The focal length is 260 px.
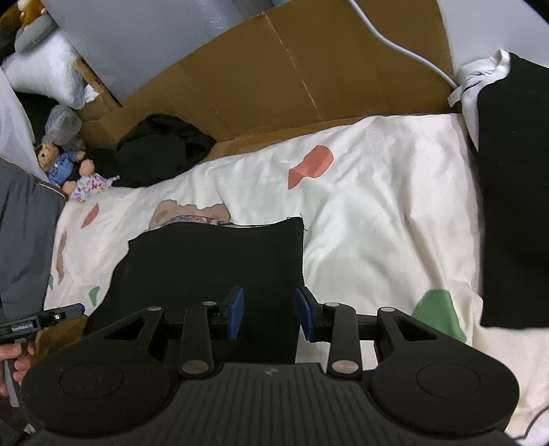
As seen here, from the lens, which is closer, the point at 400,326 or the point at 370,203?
the point at 400,326

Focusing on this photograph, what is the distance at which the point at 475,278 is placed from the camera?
0.163 m

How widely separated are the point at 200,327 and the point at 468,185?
272mm

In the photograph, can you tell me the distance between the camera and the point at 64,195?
63.3 cm

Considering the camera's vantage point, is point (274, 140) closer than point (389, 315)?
No

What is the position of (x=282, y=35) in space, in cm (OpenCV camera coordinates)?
(1.5, -29.0, 29.4)

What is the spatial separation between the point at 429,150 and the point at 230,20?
43.9 cm

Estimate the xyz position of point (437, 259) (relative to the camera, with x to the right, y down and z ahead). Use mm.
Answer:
(137, 22, 180)

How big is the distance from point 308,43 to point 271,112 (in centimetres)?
16.4

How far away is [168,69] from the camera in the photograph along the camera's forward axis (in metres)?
0.422

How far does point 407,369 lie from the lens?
5.1 centimetres

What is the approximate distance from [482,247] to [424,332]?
0.561ft

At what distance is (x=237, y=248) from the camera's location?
25.4 cm

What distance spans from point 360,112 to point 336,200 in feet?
0.654

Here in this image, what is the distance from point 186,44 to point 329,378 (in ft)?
1.926

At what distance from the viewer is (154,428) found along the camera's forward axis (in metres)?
0.034

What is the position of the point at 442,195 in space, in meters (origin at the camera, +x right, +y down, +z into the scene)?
(0.170, -0.037, 0.214)

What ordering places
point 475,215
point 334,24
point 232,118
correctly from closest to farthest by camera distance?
1. point 475,215
2. point 334,24
3. point 232,118

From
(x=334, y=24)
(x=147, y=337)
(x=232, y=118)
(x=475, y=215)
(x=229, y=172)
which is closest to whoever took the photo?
(x=147, y=337)

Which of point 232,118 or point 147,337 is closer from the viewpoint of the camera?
point 147,337

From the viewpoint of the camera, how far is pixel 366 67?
0.293 meters

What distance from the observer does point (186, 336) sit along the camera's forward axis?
2.73 inches

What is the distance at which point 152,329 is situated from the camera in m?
0.071
